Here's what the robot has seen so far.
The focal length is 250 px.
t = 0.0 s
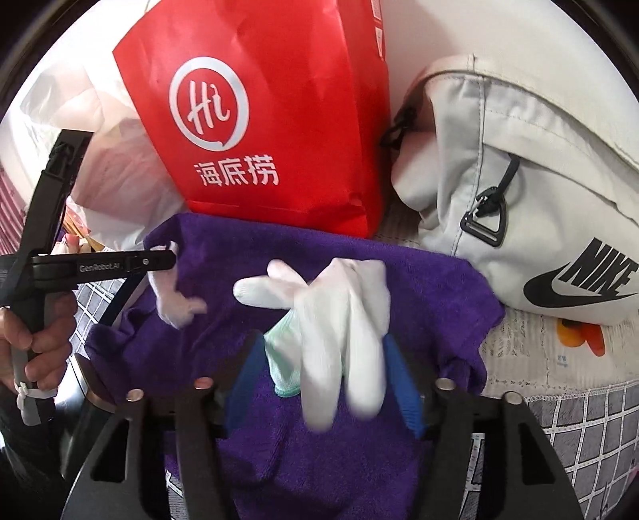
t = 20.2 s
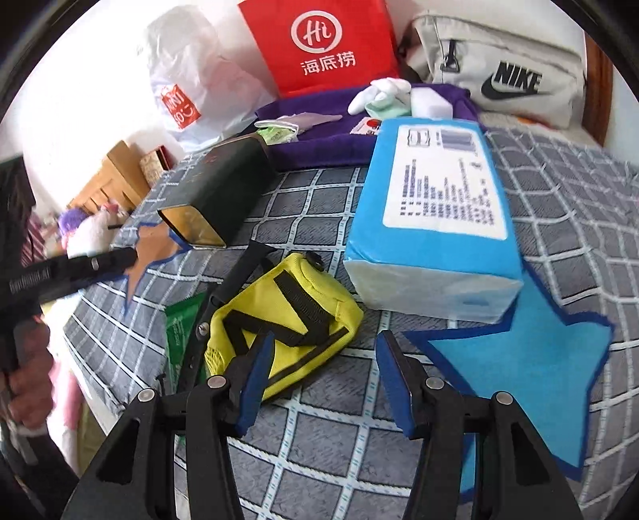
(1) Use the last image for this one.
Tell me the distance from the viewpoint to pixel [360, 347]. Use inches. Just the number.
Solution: 6
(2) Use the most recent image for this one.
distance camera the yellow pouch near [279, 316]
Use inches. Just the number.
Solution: 6
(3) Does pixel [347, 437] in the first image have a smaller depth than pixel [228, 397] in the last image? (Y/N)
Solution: N.
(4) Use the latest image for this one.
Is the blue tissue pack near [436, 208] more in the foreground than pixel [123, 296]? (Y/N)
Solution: Y.
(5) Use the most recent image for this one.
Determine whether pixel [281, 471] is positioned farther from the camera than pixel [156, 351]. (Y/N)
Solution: N.
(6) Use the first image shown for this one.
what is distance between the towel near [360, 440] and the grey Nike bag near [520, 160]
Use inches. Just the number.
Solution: 8
